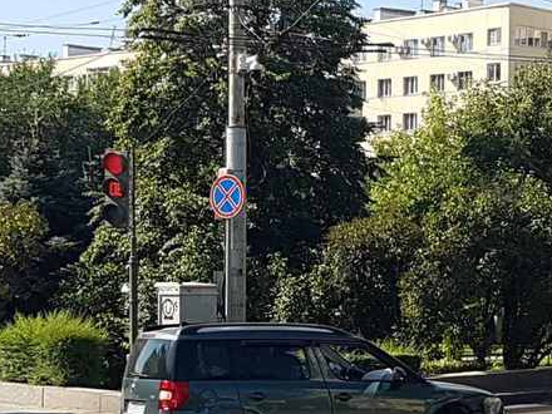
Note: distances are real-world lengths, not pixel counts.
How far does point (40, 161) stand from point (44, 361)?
22.5 meters

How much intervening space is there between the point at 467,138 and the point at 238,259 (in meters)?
34.0

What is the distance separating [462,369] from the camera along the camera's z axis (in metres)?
33.1

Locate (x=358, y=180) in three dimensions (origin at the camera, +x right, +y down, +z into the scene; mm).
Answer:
(2152, -706, 38696)

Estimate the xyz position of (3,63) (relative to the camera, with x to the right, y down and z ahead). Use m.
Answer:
(-14.49, -7.62, 79.58)

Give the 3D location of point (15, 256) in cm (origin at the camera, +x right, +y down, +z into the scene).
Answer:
(-577, 110, 3303)

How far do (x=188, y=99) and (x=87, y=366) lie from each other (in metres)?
11.2

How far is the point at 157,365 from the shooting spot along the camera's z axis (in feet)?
49.6

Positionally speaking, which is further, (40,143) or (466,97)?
(466,97)

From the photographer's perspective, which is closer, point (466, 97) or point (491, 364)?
point (491, 364)

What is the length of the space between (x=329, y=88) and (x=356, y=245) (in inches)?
316

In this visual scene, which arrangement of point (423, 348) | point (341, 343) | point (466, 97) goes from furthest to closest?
point (466, 97)
point (423, 348)
point (341, 343)

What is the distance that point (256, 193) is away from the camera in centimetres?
3684

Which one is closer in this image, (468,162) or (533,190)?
(533,190)

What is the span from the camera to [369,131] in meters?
39.3

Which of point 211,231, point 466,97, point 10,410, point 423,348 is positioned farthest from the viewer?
point 466,97

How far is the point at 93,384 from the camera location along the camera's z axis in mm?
27859

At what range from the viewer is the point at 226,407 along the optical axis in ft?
48.8

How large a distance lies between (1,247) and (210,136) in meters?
7.63

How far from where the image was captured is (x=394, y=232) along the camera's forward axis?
3086 centimetres

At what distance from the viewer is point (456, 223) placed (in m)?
30.9

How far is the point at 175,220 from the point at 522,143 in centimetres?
2467

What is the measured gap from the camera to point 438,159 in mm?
61082
